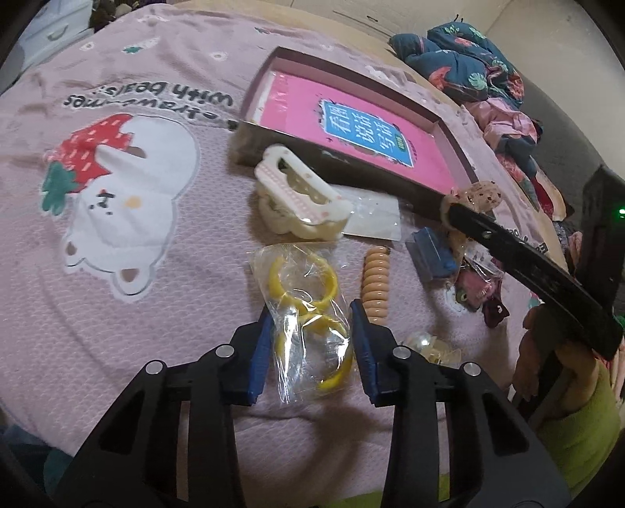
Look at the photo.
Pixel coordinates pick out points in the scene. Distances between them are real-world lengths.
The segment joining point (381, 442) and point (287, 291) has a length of 11.8 centimeters.
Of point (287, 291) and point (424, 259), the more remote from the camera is point (424, 259).
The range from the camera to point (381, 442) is 11.2 centimeters.
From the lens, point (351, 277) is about 15.6 centimeters away.
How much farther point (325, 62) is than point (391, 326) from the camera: 11.9 centimeters.
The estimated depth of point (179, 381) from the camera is 6.1 centimeters.
